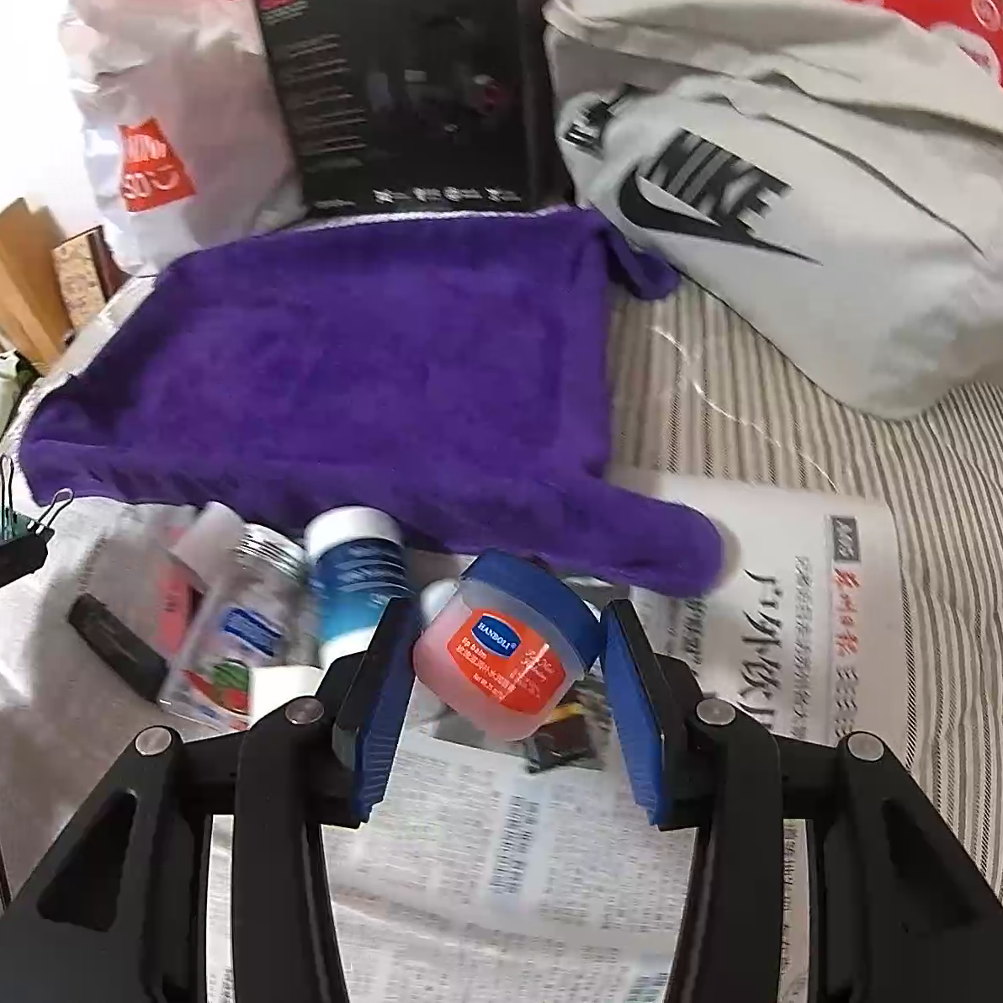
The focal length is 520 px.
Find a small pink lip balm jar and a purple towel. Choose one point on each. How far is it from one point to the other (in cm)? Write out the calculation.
Small pink lip balm jar: pixel (515, 636), depth ~ 10.5 cm
Purple towel: pixel (416, 366), depth ~ 26.5 cm
Difference across the image ~ 10.5 cm
Depth difference = 26.5 - 10.5 = 16.0 cm
Distance = sqrt(difference across the image**2 + depth difference**2) = sqrt(10.5**2 + 16.0**2) = 19.1 cm
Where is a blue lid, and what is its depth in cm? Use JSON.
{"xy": [506, 571], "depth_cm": 11.2}
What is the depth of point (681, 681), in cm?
8.5
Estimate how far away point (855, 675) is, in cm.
15.2
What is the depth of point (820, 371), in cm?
23.5
